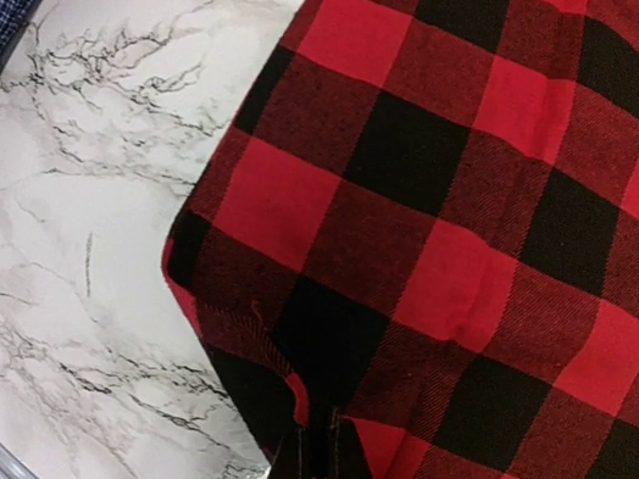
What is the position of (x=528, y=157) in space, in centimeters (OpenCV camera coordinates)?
(8.2, -3.2, 14.9)

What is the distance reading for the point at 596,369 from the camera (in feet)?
0.45

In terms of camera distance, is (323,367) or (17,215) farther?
(17,215)

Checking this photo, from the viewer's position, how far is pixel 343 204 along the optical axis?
155 millimetres

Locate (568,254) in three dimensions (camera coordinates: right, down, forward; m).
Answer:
(0.096, 0.006, 0.143)

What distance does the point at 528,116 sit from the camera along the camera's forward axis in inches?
5.91

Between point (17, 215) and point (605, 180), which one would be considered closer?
point (605, 180)

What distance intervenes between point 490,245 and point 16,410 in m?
0.23

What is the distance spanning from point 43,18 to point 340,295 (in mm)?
224

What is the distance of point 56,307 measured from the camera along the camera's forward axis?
16.5 cm

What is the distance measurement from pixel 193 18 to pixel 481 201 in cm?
15.0

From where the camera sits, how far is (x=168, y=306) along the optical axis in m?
0.16

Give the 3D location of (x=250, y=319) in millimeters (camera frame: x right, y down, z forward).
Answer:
(-26, 30, 154)

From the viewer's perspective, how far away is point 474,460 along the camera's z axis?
0.454 ft

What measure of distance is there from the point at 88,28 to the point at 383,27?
5.90 inches

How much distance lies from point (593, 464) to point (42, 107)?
306mm

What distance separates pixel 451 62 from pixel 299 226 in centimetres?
9.1

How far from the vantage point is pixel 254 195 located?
15.8cm

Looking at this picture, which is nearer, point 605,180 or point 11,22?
point 605,180

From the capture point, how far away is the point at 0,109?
17.9cm

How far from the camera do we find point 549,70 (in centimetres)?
15.1
